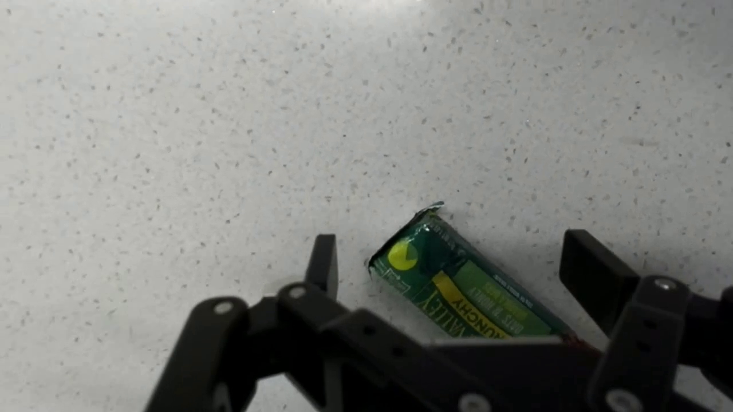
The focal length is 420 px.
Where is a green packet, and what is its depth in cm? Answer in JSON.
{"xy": [428, 262], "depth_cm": 19.6}
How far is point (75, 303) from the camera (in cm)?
24.5
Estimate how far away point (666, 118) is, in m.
0.198
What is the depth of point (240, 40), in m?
0.211
